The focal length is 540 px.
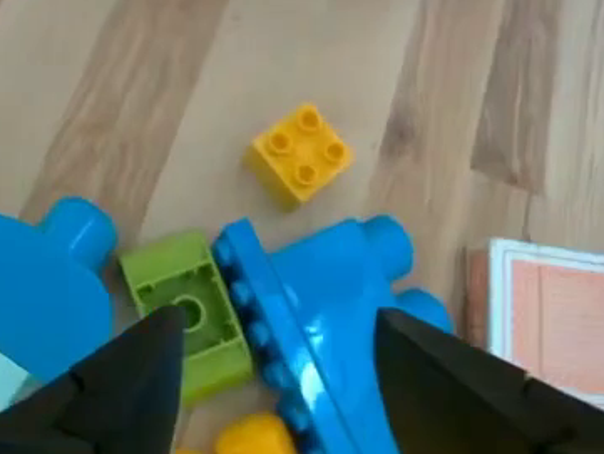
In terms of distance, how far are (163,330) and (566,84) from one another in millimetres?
271

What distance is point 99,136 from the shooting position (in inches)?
8.61

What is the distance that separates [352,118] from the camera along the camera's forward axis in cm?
25.5

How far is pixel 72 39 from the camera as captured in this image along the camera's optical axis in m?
0.23

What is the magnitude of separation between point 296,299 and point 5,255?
10.1 centimetres

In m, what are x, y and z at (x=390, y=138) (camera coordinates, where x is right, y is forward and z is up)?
(0.039, 0.258, 0.041)

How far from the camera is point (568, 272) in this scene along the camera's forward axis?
0.24 meters

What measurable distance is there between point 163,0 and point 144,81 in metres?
0.04

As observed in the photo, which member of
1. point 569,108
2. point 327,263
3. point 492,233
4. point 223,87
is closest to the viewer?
point 327,263

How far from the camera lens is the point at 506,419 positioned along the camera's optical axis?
67mm

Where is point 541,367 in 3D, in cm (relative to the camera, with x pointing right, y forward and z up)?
(9.4, 23.0, -5.6)

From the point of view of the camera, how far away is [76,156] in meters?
0.21

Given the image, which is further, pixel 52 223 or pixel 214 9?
pixel 214 9

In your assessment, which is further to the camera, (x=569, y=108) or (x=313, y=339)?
(x=569, y=108)

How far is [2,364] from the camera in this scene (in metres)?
0.16

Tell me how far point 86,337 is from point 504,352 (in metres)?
0.16

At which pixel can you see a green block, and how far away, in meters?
(216,369), 0.192 meters

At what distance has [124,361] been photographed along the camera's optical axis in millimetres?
76
